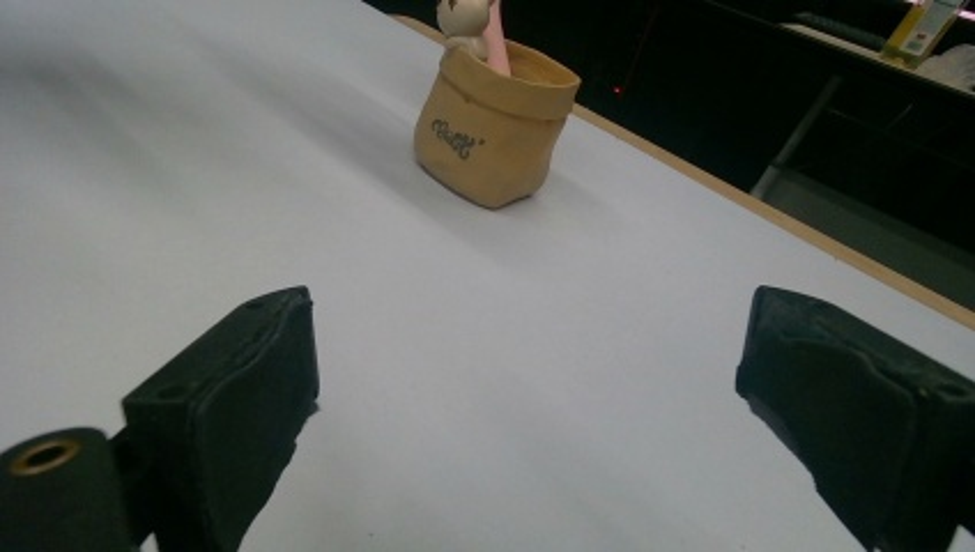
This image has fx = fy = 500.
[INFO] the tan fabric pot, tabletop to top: 3.0 inches
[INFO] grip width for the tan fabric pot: 3.0 inches
